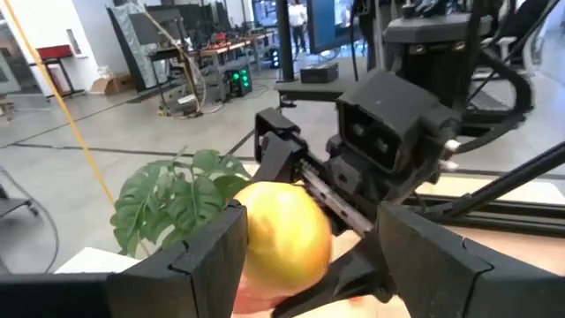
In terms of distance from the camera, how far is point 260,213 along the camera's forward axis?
0.11 m

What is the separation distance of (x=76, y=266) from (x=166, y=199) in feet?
0.48

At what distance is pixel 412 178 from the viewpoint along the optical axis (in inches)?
7.08

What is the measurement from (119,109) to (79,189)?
2804mm

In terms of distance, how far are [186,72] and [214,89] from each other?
49.7 centimetres

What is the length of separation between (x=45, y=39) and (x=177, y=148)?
4666mm

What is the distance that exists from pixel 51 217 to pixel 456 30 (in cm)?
294.4

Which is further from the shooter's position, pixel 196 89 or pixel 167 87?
pixel 167 87

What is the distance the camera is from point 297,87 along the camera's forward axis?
1058 mm

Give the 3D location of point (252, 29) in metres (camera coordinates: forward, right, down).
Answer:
(5.474, -0.628, -2.542)

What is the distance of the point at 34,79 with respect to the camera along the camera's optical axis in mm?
5834

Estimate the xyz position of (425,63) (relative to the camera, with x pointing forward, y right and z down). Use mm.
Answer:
(196, 97, -68)

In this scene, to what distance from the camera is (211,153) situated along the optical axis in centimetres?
42.3

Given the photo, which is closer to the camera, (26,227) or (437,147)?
(437,147)

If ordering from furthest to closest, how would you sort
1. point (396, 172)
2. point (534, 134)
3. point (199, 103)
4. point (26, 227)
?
point (199, 103) → point (534, 134) → point (26, 227) → point (396, 172)

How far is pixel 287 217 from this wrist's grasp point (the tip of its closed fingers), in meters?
0.009

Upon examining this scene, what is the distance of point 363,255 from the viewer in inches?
6.32

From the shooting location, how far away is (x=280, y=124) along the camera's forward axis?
8.36 inches

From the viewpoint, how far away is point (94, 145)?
364.8 centimetres

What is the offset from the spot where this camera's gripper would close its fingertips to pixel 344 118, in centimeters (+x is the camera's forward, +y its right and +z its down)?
(6.8, 2.7, -4.6)

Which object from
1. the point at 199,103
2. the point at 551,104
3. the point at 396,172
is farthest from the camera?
the point at 199,103

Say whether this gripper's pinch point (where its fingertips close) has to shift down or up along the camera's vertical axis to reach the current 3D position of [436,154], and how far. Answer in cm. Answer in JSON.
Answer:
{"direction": "up", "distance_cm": 2.3}

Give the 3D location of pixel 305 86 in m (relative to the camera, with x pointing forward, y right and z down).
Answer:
(1.050, 0.075, -0.278)

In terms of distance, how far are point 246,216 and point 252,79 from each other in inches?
228.51

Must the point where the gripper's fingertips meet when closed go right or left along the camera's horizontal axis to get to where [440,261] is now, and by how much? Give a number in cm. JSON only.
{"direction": "right", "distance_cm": 2.8}

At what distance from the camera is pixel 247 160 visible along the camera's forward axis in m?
2.79

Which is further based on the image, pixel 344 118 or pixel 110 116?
pixel 110 116
